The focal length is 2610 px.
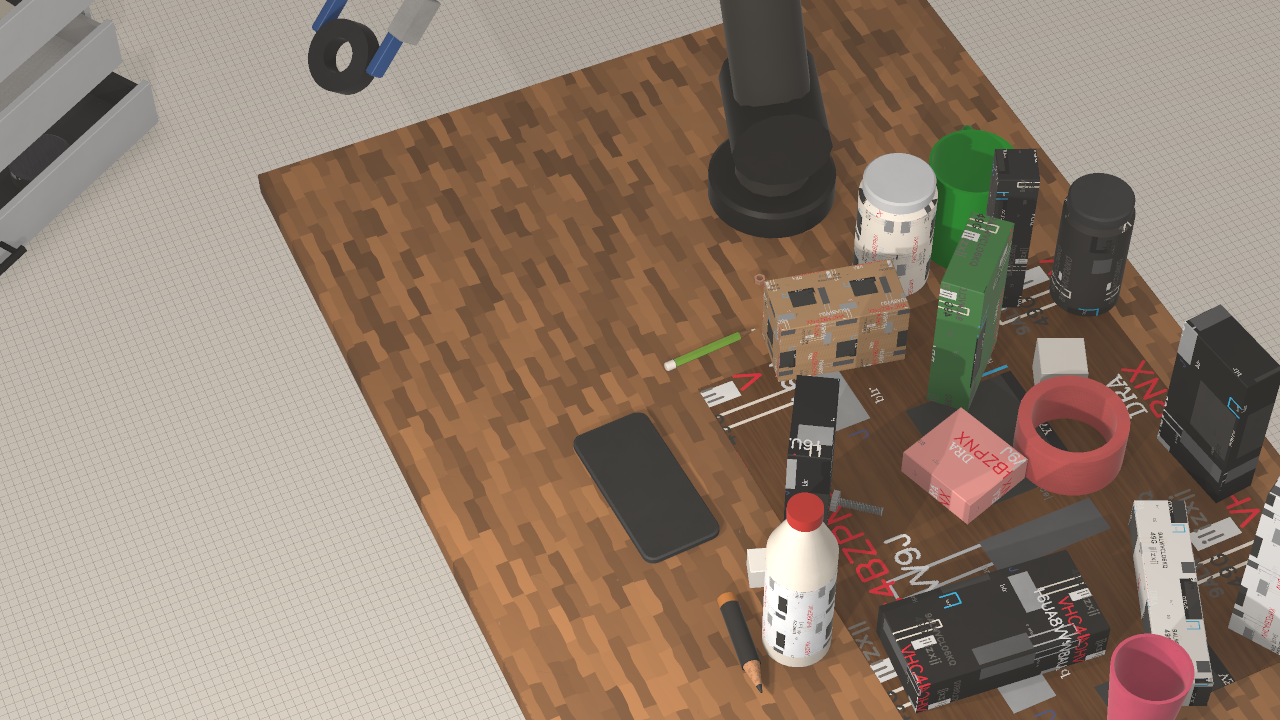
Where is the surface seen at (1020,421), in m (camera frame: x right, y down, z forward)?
(0.339, 0.055, 2.326)

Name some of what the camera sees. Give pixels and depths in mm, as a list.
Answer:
- box [1016, 209]: 2367 mm

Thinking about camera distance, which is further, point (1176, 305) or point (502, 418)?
point (1176, 305)

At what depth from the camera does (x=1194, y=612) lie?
220.8cm

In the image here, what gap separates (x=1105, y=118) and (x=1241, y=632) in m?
1.419

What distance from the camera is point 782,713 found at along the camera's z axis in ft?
7.192

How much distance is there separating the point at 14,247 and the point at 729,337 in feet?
4.232

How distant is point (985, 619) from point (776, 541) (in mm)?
209

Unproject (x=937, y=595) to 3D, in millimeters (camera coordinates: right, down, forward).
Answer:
(253, 200, 2216)

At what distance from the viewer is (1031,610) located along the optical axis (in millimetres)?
2206

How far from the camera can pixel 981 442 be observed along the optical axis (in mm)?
2334

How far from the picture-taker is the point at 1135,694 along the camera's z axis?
85.32 inches

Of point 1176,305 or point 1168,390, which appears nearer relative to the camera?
point 1168,390

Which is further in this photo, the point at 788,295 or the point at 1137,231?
the point at 1137,231

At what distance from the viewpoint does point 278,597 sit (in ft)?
9.996

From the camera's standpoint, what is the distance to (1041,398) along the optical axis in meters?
2.349

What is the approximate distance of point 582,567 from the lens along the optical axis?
2.289 metres

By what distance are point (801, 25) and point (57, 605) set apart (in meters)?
1.214
